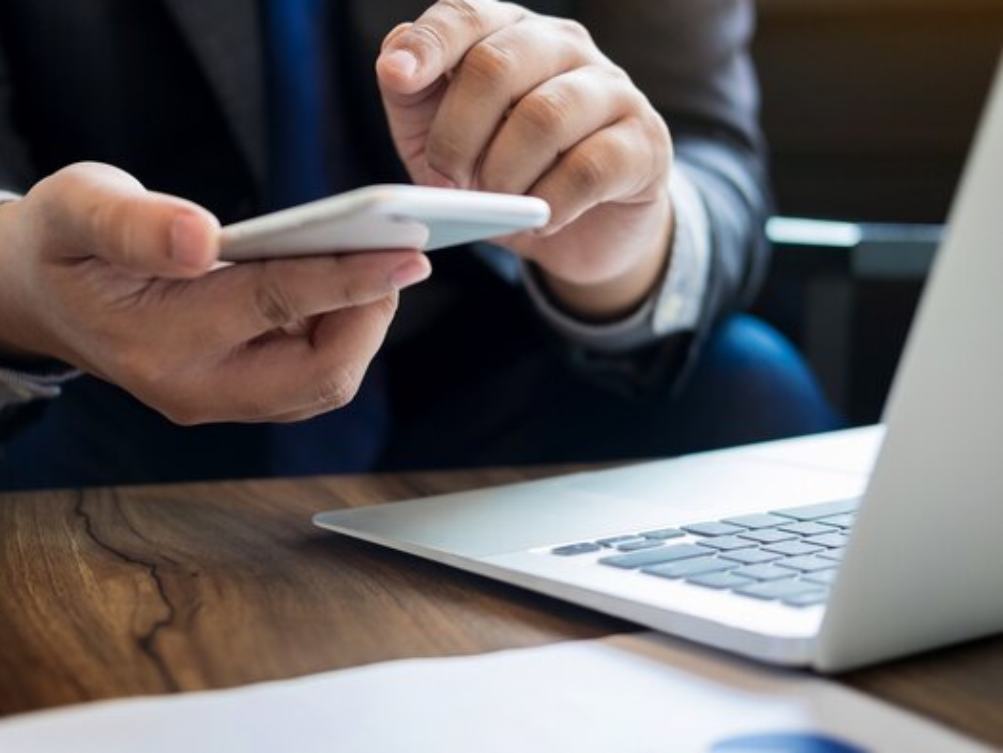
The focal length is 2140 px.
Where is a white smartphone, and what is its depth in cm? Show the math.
Position in the image: (383, 224)
Opposite edges: (222, 239), (547, 209)
Apparent size = √((547 − 222)² + (239 − 209)²) = 326 px
True size ≈ 11.1 cm
Distance from the camera = focal length × true size ÷ apparent size = 2140 × 11.1 ÷ 326 = 72.9 cm
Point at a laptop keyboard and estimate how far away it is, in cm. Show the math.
Position in the image: (742, 553)
Opposite edges: (551, 553), (841, 549)
Apparent size = √((841 − 551)² + (553 − 549)²) = 290 px
True size ≈ 10.7 cm
Distance from the camera = focal length × true size ÷ apparent size = 2140 × 10.7 ÷ 290 = 79.0 cm
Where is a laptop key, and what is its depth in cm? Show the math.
Position in the image: (656, 555)
Opposite edges: (600, 562), (711, 549)
Apparent size = √((711 − 600)² + (562 − 549)²) = 112 px
True size ≈ 4.1 cm
Distance from the camera = focal length × true size ÷ apparent size = 2140 × 4.1 ÷ 112 = 78.3 cm
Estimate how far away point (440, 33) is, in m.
0.95
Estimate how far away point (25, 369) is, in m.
1.06
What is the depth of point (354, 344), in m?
0.88
